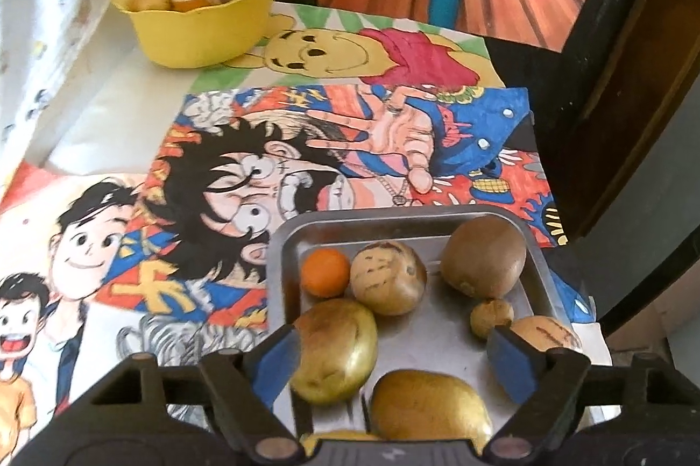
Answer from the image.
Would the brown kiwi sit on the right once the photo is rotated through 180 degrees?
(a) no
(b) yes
(a) no
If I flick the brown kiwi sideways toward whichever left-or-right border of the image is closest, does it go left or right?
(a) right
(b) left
(a) right
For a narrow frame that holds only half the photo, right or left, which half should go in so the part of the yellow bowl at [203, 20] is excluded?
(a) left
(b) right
(b) right
